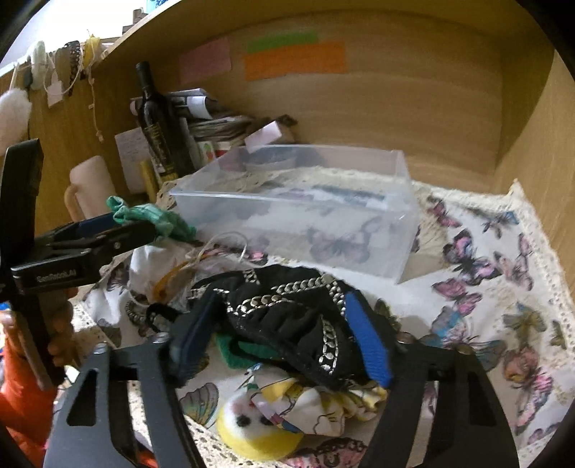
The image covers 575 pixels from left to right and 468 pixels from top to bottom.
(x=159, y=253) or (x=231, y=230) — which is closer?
(x=159, y=253)

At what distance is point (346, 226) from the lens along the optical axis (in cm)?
17.3

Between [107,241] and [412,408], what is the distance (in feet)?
0.58

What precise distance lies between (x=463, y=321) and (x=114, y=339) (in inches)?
12.23

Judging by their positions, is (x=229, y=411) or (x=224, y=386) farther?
(x=224, y=386)

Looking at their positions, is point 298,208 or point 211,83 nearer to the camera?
point 298,208

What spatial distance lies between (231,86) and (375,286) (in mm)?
467

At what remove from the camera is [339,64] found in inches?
11.73

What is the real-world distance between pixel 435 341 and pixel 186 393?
0.618 ft

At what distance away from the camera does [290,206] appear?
0.18 m

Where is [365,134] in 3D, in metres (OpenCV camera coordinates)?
(0.157, -0.196, 0.364)

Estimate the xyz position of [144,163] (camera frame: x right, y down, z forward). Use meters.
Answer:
(-0.280, -0.153, 0.371)

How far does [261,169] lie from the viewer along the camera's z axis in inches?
14.48

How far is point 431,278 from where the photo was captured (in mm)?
179

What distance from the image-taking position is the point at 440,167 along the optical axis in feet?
1.09

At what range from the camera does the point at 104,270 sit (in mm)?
238

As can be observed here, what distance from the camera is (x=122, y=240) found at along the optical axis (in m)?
0.12
